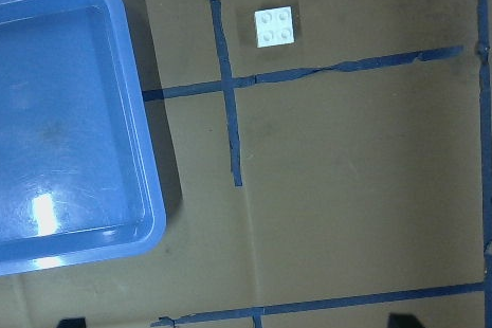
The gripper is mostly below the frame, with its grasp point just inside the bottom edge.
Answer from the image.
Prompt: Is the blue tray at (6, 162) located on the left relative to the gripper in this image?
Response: Yes

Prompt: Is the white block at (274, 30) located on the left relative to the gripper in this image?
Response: No

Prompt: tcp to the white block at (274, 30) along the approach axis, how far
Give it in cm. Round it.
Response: 29 cm

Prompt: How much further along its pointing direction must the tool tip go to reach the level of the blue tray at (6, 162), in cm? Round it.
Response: 33 cm

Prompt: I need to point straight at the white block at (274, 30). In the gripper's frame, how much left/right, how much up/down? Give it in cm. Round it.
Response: 5 cm right, 13 cm up

